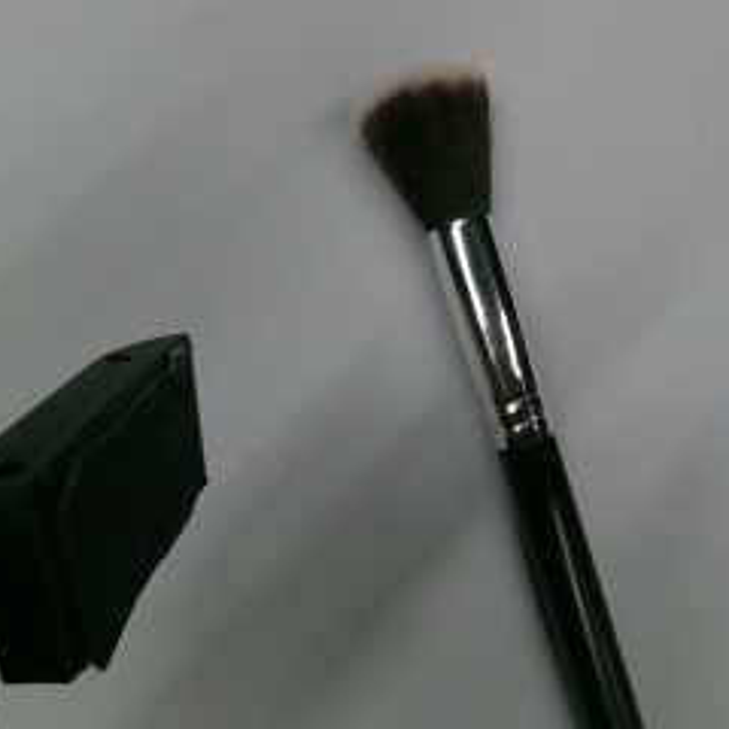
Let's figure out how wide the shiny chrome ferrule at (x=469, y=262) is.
Approximately 1.2 centimeters.
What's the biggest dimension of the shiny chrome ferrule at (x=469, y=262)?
It's about 4.6 centimeters long.
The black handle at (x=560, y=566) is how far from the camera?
It's 12.9 centimeters away.
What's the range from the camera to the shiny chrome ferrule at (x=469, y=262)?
I'd estimate 13.1 centimeters.
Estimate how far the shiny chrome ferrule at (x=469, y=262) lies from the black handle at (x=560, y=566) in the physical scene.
Around 6.3 centimeters, point to point.
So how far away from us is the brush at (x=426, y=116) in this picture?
Roughly 12.8 centimeters.
